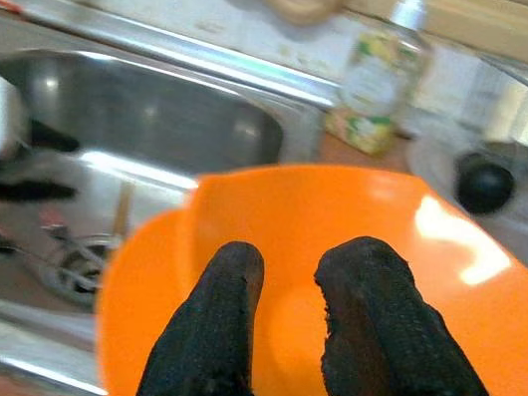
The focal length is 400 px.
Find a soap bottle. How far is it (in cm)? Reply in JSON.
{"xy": [392, 55], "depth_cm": 40.5}
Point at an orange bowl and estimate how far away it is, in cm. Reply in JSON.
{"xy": [517, 331], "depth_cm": 20.1}
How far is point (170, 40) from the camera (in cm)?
55.8
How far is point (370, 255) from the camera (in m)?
0.087
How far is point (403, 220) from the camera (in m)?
0.247
